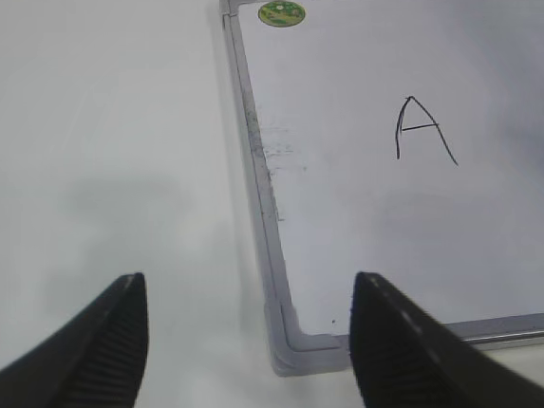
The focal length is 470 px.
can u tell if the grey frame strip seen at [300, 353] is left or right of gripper right
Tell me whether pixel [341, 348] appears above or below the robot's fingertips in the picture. below
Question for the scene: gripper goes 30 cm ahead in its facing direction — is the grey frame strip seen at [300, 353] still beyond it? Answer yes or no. no
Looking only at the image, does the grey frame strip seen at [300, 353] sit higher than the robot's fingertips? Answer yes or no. no
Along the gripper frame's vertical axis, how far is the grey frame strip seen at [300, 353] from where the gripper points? down: 13.5 cm
